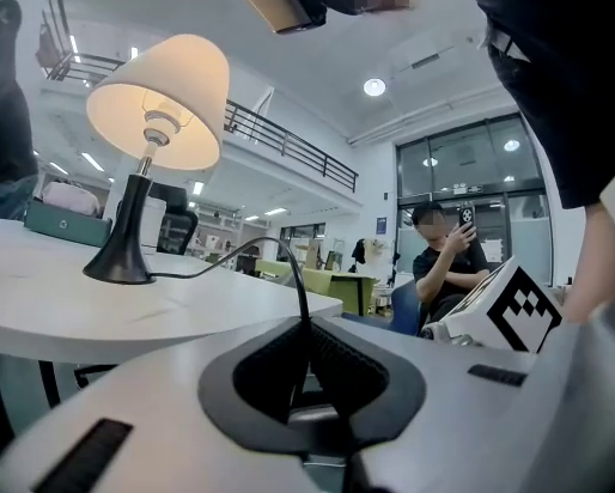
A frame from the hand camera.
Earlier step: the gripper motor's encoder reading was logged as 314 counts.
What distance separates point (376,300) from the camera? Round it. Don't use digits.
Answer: three hundred twenty-two centimetres
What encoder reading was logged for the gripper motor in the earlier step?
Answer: 314 counts
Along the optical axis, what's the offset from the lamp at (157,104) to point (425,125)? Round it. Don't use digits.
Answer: three hundred forty-four centimetres
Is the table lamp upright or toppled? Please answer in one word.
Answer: Upright
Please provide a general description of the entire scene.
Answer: The photograph shows a bright indoor workspace with white tables, a railed upper level and large glass panels, seen through a wide-angle lens. A table lamp with a pale shade and a dark base stands on a white table at the left, while a person holding up a phone sits further back on the right. Dark gripper parts occupy the lower centre, and parts of other people are visible at the edges.
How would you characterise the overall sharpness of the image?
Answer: Somewhat soft and slightly blurry
